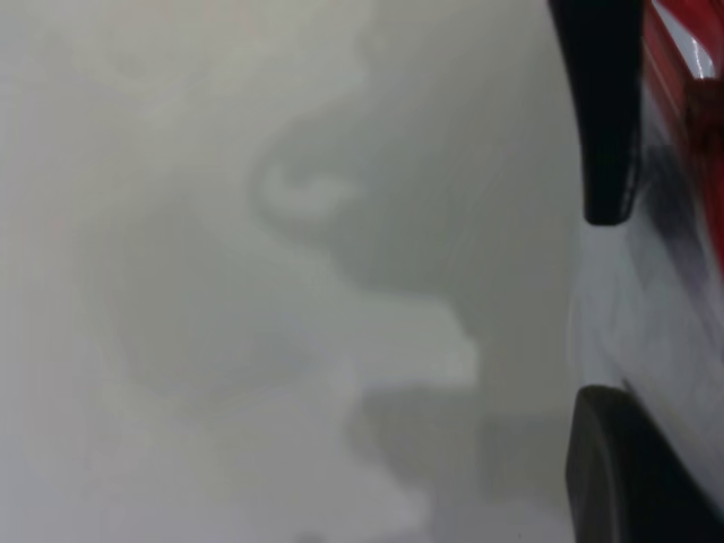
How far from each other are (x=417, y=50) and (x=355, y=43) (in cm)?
2.7

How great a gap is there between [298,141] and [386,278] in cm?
7.0

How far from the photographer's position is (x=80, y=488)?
10.65 inches

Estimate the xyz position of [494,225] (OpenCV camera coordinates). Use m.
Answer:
(0.049, -0.021, 0.272)

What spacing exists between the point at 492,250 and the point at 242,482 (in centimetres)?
13.1

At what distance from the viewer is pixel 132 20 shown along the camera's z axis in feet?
1.020

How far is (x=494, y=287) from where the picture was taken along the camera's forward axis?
0.266 meters

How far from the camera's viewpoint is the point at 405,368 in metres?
0.264

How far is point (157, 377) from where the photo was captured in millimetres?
277

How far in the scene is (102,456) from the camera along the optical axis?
0.272 metres

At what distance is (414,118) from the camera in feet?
0.940

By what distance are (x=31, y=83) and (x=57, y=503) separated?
7.11 inches

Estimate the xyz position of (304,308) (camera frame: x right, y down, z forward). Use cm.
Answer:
(-2.6, 1.1, 27.6)

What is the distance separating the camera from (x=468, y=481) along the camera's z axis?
0.250 metres

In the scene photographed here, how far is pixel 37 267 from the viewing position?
0.291 metres

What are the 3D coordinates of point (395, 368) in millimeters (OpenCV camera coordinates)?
(10, 34, 265)

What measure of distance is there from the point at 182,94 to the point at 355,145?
80mm

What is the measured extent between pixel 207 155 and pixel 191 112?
0.021m
